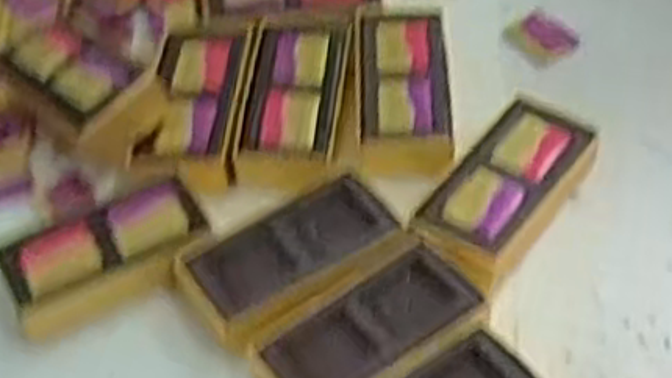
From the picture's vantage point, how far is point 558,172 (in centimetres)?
61.8

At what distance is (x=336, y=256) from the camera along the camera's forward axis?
58.4 cm

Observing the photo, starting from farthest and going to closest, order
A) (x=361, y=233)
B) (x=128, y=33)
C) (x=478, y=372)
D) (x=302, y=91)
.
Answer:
1. (x=128, y=33)
2. (x=302, y=91)
3. (x=361, y=233)
4. (x=478, y=372)

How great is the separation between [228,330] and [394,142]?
14.8cm

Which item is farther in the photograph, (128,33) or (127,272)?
(128,33)

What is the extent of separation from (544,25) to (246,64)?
0.648 feet

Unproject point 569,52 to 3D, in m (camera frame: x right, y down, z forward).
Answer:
(0.147, -0.086, 0.697)

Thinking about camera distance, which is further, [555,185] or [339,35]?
[339,35]

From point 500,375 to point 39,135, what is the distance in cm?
31.4

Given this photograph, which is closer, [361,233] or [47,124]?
[361,233]

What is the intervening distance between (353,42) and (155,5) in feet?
0.494

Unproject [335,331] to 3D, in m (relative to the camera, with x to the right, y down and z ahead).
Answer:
(0.000, 0.071, 0.545)

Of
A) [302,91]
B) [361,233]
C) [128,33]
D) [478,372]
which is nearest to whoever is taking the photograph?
[478,372]

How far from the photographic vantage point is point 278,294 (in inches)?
21.94

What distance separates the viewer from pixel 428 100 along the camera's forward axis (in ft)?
2.128

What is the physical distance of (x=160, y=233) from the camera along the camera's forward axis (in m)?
0.590

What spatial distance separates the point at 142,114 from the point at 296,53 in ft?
0.330

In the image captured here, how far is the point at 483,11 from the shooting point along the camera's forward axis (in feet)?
2.370

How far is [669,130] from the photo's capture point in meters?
0.637

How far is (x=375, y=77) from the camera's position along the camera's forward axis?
665mm

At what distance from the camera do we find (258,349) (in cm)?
54.3

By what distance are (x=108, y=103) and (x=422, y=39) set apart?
0.195 meters

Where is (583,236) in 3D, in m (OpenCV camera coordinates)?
(0.135, 0.026, 0.600)
